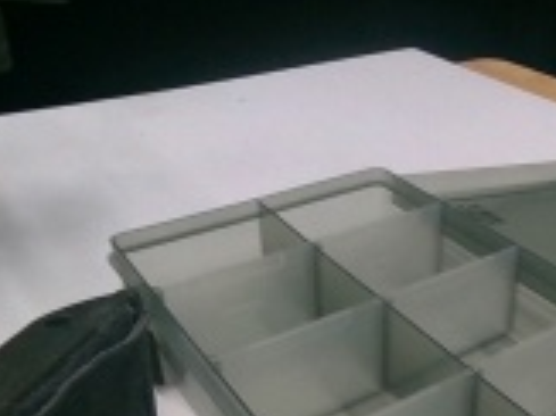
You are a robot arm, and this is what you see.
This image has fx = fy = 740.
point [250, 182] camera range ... 45.1 centimeters.
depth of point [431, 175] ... 38.1 centimeters.
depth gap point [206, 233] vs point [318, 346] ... 7.6 centimeters.
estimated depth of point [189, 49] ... 98.6 centimeters.
